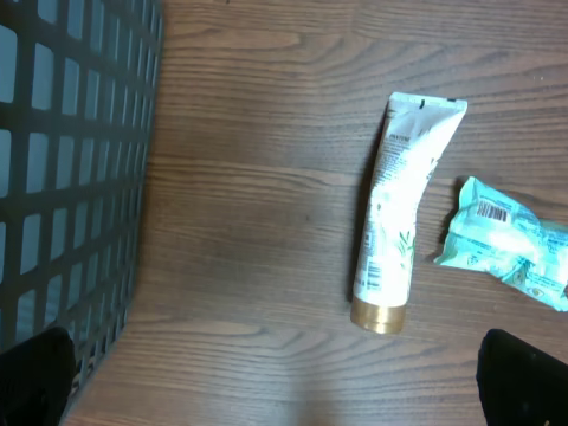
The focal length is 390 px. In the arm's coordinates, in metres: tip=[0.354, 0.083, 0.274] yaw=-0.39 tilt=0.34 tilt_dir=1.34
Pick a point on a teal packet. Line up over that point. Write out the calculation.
Teal packet: at (507, 244)
Where the gripper would land: (284, 215)
Error right in the image ≈ 0.189 m
Error up in the image ≈ -0.015 m
Image right, in the arm's axes = (cos(yaw), sin(yaw)) = (cos(-0.39), sin(-0.39)) = (0.925, -0.380)
Image up, in the arm's axes = (-sin(yaw), cos(yaw)) = (0.380, 0.925)
Move = error right * image right + error up * image up = 0.189 * (0.925, -0.380) + (-0.015) * (0.380, 0.925) = (0.169, -0.086) m
Target = tip + move = (0.354, 0.083) + (0.169, -0.086) = (0.523, -0.003) m
Length of the move = sqrt(0.169^2 + (-0.086)^2) = 0.190 m
Already lined up (within 0.02 m)? 0.190 >= 0.02, so no
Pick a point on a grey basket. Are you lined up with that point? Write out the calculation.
Grey basket: at (20, 149)
Where the gripper would land: (284, 215)
Error right in the image ≈ -0.102 m
Error up in the image ≈ 0.051 m
Image right, in the arm's axes = (cos(yaw), sin(yaw)) = (cos(-0.39), sin(-0.39)) = (0.925, -0.380)
Image up, in the arm's axes = (-sin(yaw), cos(yaw)) = (0.380, 0.925)
Move = error right * image right + error up * image up = -0.102 * (0.925, -0.380) + 0.051 * (0.380, 0.925) = (-0.075, 0.086) m
Target = tip + move = (0.354, 0.083) + (-0.075, 0.086) = (0.279, 0.169) m
Length of the move = sqrt((-0.075)^2 + 0.086^2) = 0.114 m
Lined up (within 0.02 m)? 0.114 >= 0.02, so no
